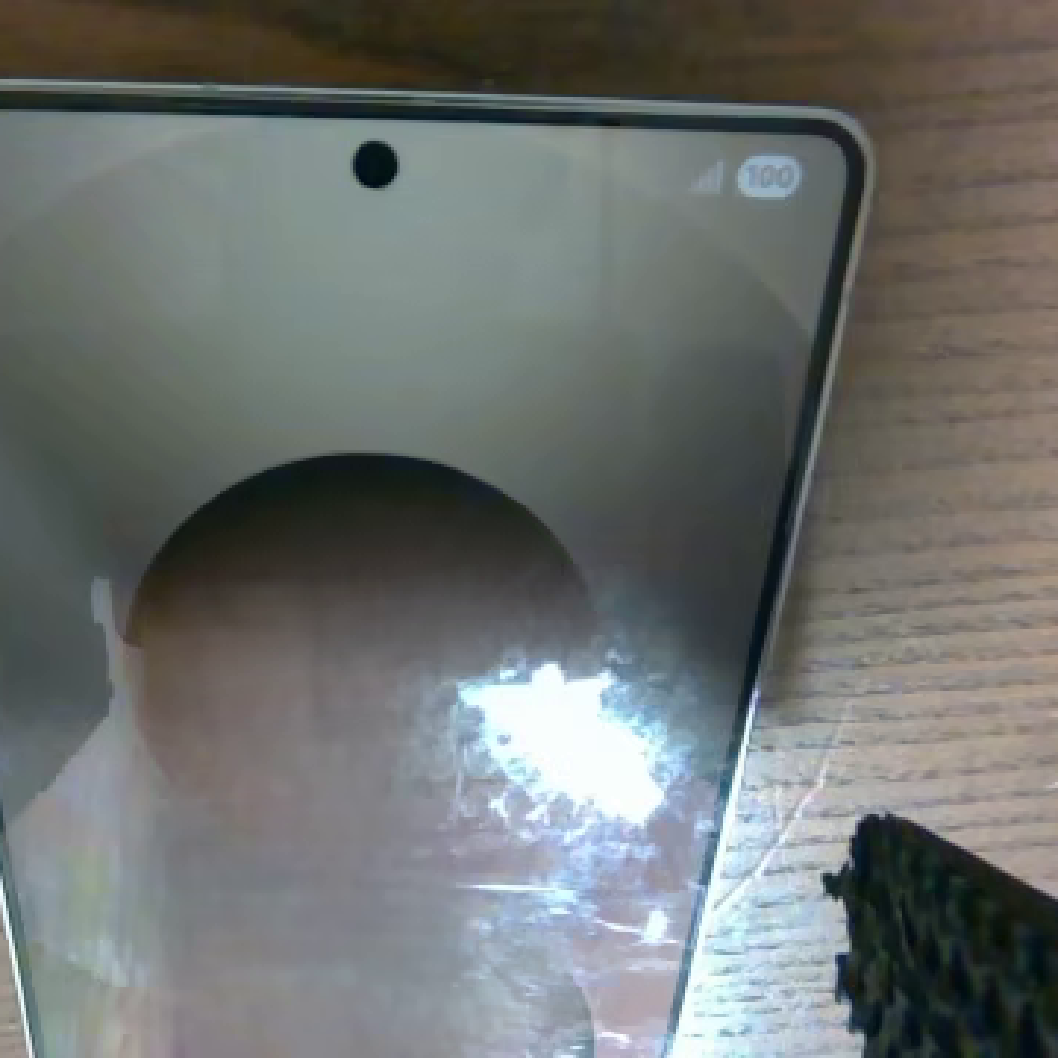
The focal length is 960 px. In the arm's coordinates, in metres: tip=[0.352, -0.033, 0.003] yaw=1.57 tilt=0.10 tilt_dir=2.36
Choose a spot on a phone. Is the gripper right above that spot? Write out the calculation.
Phone: pixel (368, 354)
Where the gripper would land: (376, 788)
Gap right in the picture ≈ -0.001 m
Gap up in the picture ≈ 0.049 m
Picture right, in the arm's axes = (cos(yaw), sin(yaw)) = (cos(1.57), sin(1.57)) = (0.001, 1.000)
Picture up, in the arm's axes = (-sin(yaw), cos(yaw)) = (-1.000, 0.001)
Move = gap right * picture right + gap up * picture up = -0.001 * (0.001, 1.000) + 0.049 * (-1.000, 0.001) = (-0.049, -0.001) m
New position = tip + move = (0.352, -0.033) + (-0.049, -0.001) = (0.303, -0.034) m
Length of the move = sqrt((-0.049)^2 + (-0.001)^2) = 0.049 m
Lined up (within 0.02 m)? 0.049 >= 0.02, so no
